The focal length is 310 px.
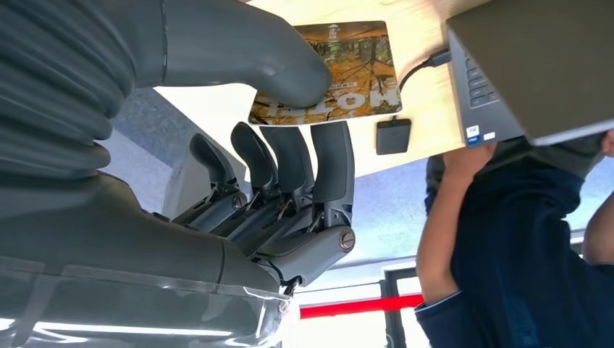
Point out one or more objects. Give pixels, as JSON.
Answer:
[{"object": "card", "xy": [340, 68]}]

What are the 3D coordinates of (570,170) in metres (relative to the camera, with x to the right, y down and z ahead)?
(0.577, -0.016, 0.672)

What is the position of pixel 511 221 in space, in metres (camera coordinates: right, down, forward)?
(0.416, 0.087, 0.625)

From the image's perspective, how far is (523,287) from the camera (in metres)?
0.544

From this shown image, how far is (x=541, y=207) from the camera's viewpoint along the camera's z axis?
0.632m

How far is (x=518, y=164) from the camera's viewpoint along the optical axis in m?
0.690

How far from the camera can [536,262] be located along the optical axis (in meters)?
0.561

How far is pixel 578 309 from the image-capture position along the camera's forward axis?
50.0cm

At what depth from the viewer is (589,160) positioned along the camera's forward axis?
2.180 feet

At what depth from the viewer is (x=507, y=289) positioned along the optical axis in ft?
1.800

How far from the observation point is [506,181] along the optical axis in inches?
26.84
